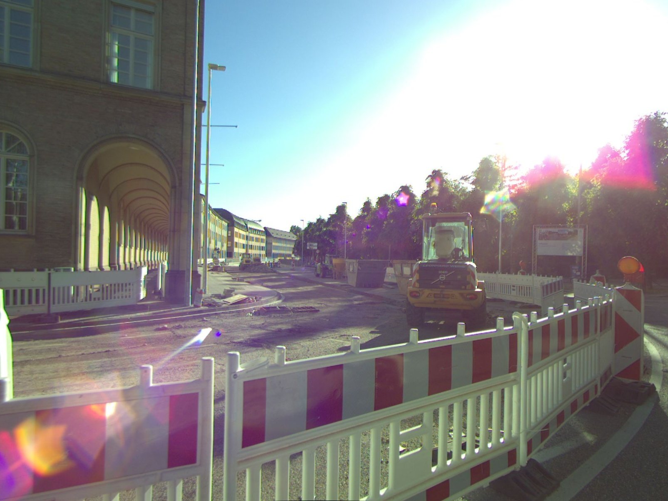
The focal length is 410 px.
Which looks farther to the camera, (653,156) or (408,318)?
(653,156)

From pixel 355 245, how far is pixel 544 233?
46.3 meters

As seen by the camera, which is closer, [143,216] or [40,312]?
[40,312]

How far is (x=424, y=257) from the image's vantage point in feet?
32.6

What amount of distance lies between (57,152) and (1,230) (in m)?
2.42

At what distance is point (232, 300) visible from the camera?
14.2 metres

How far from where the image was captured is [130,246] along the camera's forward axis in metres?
27.7

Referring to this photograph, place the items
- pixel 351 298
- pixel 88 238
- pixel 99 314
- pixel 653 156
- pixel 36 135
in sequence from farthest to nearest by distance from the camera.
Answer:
pixel 653 156 > pixel 351 298 > pixel 88 238 > pixel 36 135 > pixel 99 314

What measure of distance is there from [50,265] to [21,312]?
1961mm

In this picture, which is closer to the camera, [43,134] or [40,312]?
[40,312]

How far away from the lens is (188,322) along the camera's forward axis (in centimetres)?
976

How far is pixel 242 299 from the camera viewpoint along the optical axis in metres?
14.4

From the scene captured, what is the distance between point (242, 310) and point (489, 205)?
29289 mm

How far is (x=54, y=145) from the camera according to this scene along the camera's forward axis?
35.9ft

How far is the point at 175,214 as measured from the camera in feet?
40.6

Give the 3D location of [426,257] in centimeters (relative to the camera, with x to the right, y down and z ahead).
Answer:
(222, 16, 988)

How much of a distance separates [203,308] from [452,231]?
6.99 m

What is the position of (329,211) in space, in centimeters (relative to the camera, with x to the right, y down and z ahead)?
(-94, -705, 7787)

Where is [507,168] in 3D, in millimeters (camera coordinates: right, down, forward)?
(27981, -12636, 67102)

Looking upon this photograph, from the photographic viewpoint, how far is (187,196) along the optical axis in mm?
11805

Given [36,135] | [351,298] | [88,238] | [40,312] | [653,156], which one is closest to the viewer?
[40,312]

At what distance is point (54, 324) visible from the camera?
8608mm

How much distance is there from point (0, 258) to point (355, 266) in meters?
16.3
